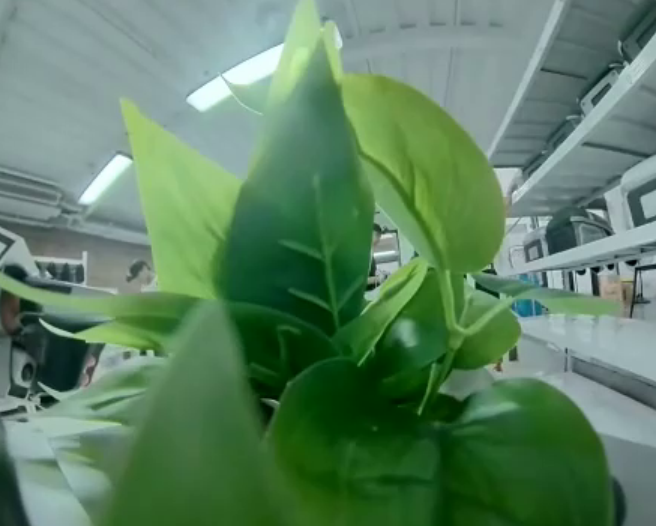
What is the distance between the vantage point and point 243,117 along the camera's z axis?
2.388 m

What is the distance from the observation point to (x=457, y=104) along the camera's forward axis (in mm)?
2216

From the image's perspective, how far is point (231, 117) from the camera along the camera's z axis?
2344 mm

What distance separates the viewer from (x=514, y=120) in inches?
41.95
